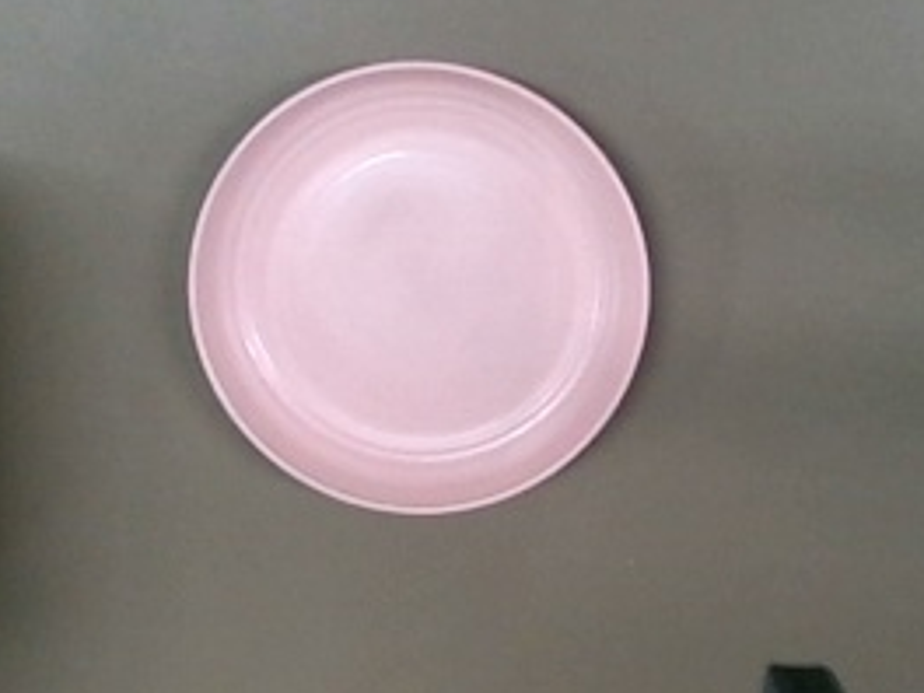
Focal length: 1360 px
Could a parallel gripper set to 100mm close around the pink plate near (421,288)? no
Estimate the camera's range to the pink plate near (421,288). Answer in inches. 23.8
